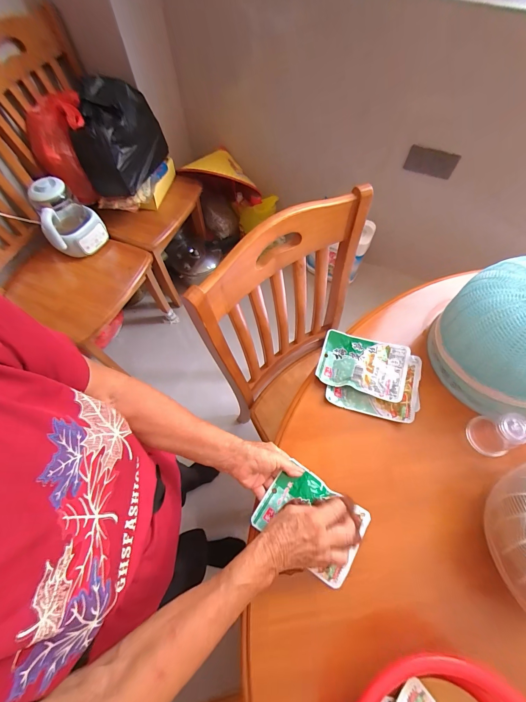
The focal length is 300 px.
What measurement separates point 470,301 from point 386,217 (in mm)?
1432

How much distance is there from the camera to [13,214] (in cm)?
101.6

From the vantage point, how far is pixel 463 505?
46.0 cm

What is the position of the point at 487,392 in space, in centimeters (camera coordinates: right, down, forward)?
(35.8, 6.6, 48.2)

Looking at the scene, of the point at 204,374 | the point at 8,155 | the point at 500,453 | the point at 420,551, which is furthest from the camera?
the point at 204,374

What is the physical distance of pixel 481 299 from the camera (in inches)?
18.51

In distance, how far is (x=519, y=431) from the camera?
449 mm

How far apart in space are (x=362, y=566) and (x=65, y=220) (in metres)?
1.334

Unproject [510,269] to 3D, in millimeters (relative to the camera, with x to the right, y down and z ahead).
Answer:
(386, -127, 472)

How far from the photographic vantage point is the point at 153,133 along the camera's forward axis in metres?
1.072

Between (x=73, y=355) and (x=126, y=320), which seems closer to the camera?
(x=73, y=355)

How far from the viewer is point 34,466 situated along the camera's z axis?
22.2 centimetres

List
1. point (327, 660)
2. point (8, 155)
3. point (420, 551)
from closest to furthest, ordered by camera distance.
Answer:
1. point (327, 660)
2. point (420, 551)
3. point (8, 155)

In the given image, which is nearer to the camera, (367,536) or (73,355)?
(73,355)

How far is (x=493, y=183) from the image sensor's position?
1.594m

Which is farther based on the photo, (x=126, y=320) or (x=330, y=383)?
(x=126, y=320)

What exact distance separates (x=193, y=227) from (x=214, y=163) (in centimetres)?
29.4

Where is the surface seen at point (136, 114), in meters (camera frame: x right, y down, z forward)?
(-0.428, -0.798, 1.020)

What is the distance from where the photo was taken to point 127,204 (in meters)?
1.102

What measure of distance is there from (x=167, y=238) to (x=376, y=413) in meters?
1.057

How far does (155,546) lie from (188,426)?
153 mm

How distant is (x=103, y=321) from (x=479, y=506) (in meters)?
1.074

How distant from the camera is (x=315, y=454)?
510mm
